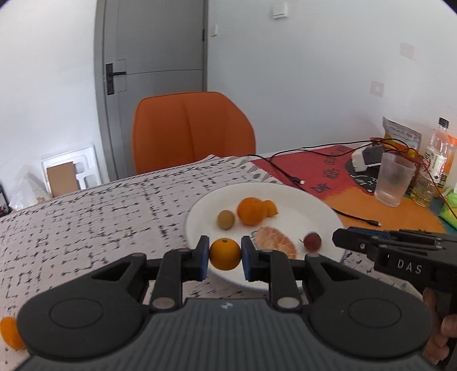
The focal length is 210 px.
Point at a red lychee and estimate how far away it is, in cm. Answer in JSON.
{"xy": [312, 241], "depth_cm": 24.4}
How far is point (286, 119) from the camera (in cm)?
101.6
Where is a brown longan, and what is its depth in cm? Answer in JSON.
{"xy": [226, 219], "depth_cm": 29.0}
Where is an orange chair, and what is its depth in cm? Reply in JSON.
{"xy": [191, 128], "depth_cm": 76.2}
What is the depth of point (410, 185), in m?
0.42
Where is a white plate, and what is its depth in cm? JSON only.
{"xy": [314, 208], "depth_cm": 30.2}
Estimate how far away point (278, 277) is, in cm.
7.6
